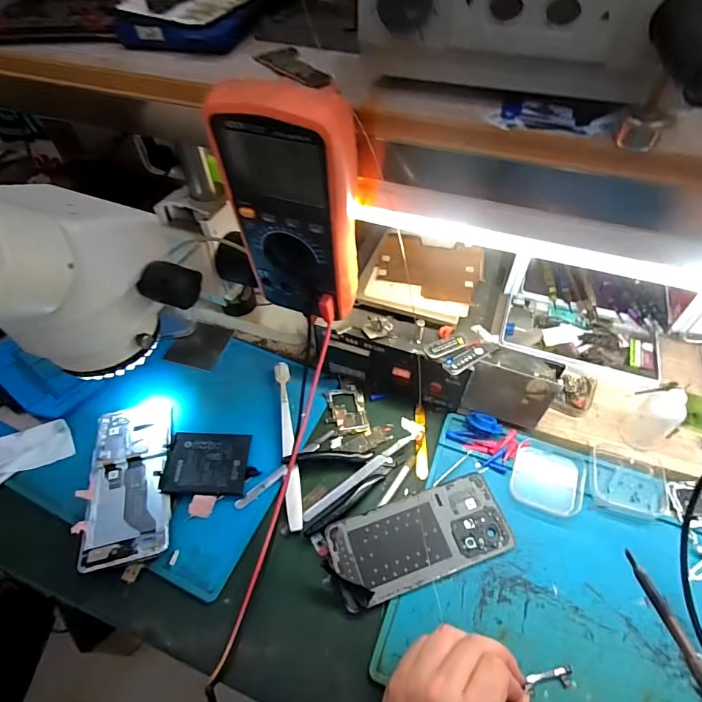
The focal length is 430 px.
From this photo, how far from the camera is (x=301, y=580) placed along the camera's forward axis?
367 mm

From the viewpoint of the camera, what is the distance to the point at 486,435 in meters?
0.44

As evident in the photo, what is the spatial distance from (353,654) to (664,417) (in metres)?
0.35

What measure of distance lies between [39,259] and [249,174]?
0.13 metres

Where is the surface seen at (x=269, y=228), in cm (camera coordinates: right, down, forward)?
(-5.8, -8.8, 30.6)

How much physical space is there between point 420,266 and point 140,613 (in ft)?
1.35

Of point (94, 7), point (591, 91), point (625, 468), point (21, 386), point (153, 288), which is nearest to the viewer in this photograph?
point (591, 91)

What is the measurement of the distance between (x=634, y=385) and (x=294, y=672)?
0.44 meters

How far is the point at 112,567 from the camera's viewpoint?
367 mm

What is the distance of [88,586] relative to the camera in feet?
1.19

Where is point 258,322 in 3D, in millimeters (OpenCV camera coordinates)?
(-114, -35, 529)

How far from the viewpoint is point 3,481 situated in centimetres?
41.6

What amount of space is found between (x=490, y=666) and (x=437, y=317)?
0.28 meters

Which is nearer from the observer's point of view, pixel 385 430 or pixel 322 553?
pixel 322 553

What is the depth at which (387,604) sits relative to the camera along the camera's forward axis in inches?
13.79

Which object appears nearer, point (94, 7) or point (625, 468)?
point (94, 7)

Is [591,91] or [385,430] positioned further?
[385,430]

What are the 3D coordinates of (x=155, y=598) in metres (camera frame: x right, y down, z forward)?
(-0.163, 0.206, 0.356)

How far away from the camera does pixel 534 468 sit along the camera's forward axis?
412mm

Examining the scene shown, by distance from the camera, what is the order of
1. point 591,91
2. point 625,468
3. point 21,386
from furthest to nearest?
point 21,386 > point 625,468 > point 591,91

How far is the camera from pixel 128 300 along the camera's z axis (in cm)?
30.7

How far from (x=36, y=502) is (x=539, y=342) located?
572mm

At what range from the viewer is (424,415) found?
1.519ft
